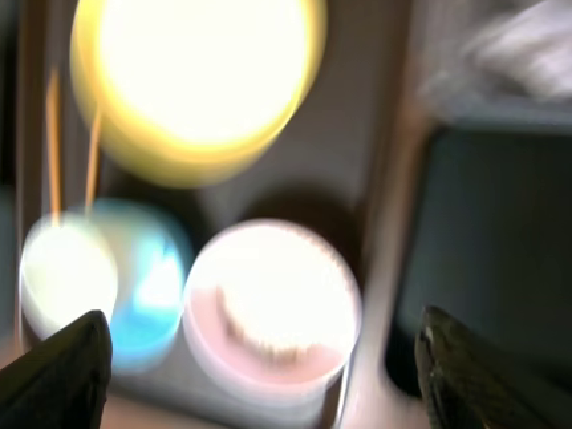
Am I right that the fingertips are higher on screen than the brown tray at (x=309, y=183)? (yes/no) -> No
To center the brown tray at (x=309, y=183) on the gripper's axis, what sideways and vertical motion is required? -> Right: 1.5 inches, down: 2.3 inches
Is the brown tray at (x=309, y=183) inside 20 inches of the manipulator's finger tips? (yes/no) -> Yes
